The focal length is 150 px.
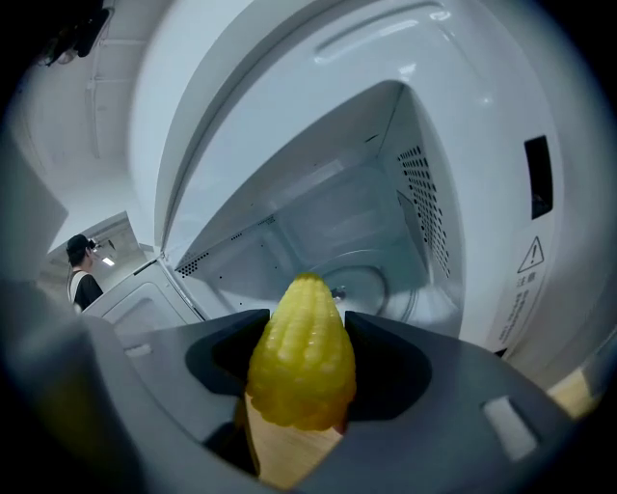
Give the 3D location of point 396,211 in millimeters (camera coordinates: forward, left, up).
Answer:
(252, -171, 63)

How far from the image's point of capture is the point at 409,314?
0.142 metres

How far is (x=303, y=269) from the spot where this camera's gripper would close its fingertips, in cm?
28.6

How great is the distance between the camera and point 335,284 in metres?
0.270

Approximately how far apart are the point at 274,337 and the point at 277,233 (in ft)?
1.097

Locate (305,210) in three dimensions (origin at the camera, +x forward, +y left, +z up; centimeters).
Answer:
(34.1, 0.7, 8.0)

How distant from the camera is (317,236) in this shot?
14.13 inches

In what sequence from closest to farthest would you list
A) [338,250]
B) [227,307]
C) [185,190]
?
[185,190]
[227,307]
[338,250]

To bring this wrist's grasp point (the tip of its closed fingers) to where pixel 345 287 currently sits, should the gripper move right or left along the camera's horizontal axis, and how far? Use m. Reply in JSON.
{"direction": "right", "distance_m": 0.074}

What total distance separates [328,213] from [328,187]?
5.8 centimetres

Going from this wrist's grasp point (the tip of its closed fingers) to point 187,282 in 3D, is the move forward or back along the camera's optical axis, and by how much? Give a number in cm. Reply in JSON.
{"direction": "forward", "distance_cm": 7.6}

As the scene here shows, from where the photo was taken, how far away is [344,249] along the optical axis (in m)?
0.338

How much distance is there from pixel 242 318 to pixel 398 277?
21.7 cm

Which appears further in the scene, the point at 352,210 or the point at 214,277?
the point at 352,210

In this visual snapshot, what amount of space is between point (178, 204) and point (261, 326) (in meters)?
0.098

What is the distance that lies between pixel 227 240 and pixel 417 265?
0.337 metres

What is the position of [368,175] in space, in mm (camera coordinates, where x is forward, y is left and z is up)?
(247, -114, 131)

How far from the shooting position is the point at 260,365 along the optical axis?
0.186 feet

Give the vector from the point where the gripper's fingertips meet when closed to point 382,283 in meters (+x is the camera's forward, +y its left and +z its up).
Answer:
(0.102, -0.123, -0.008)

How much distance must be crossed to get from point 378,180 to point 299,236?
230mm

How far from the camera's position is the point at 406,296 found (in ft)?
0.542

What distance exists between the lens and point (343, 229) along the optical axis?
12.65 inches

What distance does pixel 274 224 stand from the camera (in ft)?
1.254

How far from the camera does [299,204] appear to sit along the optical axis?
1.109ft

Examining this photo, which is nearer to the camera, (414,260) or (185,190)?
(185,190)

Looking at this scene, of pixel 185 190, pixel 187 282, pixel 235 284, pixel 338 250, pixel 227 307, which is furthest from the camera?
pixel 338 250
